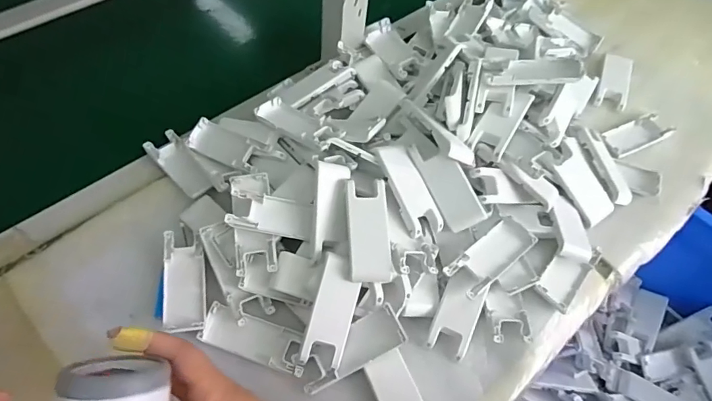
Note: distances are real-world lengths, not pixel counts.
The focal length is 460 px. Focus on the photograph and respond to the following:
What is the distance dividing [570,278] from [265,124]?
361 millimetres

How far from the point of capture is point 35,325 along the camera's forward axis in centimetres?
42.3

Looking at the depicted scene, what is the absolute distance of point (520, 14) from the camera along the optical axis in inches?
26.14

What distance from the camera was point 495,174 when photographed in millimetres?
486

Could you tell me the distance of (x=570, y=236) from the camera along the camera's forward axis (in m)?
0.501

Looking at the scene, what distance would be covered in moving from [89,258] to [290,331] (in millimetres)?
217

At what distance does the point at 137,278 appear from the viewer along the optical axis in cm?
44.6

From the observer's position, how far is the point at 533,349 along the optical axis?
0.448 meters

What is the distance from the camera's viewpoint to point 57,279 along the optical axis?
0.440 meters

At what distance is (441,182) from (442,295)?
0.375 ft

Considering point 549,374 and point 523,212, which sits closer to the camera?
point 523,212

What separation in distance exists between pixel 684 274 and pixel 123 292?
0.743 metres

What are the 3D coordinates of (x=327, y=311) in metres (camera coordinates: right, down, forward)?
(-0.027, 0.101, 0.414)

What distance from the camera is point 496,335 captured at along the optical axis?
438 mm

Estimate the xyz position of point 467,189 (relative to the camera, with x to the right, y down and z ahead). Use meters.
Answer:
(0.112, -0.011, 0.470)

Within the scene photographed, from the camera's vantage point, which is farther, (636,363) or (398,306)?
(636,363)

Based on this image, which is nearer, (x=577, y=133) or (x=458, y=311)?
(x=458, y=311)

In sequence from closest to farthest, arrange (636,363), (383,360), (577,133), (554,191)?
(383,360), (554,191), (577,133), (636,363)

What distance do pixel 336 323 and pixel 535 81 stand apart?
1.087 ft

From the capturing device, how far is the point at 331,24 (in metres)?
0.559

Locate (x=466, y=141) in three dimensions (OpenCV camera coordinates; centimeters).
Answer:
(11.8, -6.3, 49.6)

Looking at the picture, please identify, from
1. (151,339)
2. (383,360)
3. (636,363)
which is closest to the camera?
(151,339)

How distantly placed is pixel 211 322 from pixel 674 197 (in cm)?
54.4
